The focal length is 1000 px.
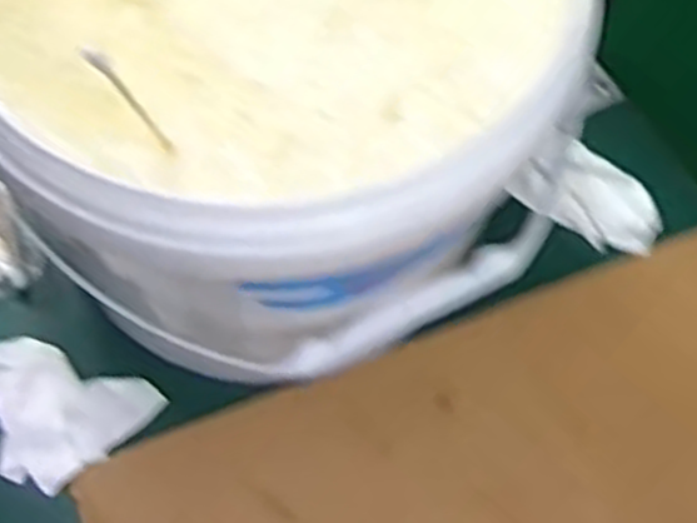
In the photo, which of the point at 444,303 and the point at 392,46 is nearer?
the point at 392,46

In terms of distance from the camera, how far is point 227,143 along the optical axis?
324 mm

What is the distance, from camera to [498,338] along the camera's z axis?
46.3 cm

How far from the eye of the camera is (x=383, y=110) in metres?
0.331

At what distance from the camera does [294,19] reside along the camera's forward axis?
0.343 m

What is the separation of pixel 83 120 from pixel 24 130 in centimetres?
2.2

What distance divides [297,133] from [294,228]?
0.040m

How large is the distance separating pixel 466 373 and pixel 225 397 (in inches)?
4.28

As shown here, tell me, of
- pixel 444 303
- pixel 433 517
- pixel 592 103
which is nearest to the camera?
pixel 444 303

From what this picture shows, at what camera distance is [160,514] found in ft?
1.397

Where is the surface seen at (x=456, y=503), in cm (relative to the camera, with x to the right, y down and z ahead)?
(4.6, 10.3, 43.4)

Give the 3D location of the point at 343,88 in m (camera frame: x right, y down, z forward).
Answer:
(-0.002, -0.058, 0.334)

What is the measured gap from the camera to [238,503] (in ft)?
1.401

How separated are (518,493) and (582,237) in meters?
0.138

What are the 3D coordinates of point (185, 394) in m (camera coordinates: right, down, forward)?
(-0.074, 0.061, 0.452)

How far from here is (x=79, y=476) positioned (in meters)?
0.435

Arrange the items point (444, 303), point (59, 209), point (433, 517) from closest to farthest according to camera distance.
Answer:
point (59, 209) → point (444, 303) → point (433, 517)

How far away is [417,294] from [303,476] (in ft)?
0.336

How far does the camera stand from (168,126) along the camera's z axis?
323 mm

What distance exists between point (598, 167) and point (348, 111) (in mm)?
218

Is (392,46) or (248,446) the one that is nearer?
(392,46)

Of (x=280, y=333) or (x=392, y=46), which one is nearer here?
(x=392, y=46)

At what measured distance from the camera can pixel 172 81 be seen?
33.3 centimetres
